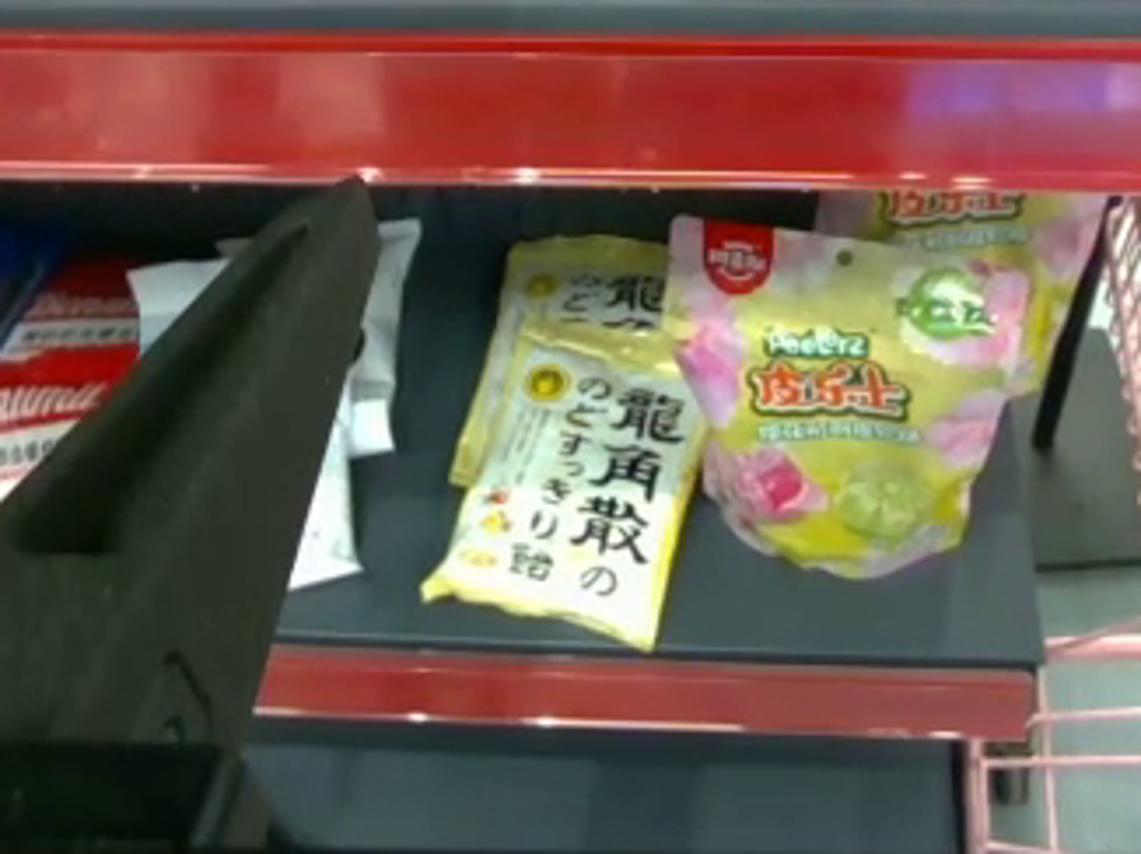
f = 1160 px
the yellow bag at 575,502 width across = 5 inches
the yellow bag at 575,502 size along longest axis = 7 inches
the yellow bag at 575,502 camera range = 25 inches
